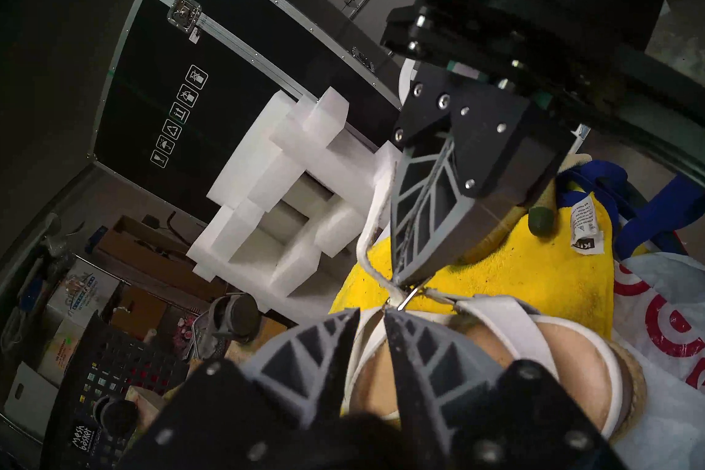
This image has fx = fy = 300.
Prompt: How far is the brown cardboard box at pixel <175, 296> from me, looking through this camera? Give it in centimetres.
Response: 219.5cm

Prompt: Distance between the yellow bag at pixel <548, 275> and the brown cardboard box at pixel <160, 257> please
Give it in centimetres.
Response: 300.9cm

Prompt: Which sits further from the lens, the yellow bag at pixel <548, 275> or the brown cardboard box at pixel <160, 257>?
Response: The brown cardboard box

